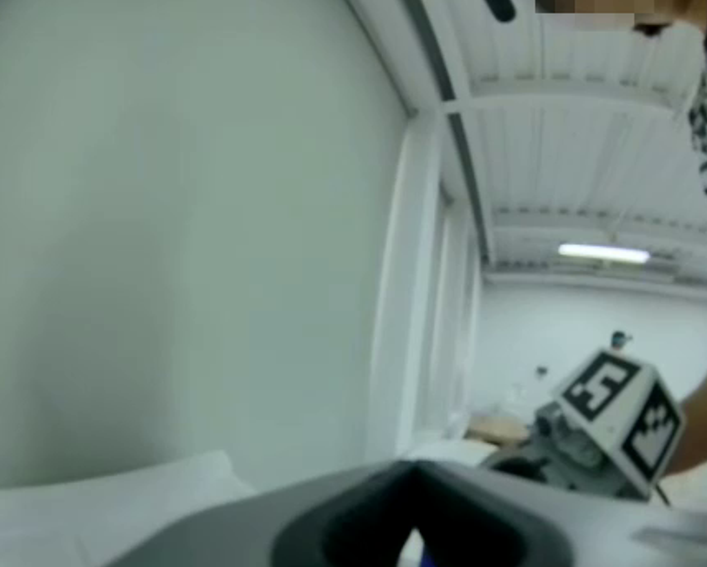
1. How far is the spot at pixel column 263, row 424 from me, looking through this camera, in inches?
24.1 in
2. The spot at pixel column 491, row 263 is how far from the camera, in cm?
345.6 cm
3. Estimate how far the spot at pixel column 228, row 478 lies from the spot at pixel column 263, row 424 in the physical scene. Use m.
0.288 m
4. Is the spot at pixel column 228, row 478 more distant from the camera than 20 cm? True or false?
true
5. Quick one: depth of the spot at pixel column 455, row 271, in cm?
201.6 cm
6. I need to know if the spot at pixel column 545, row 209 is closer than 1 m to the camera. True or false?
false
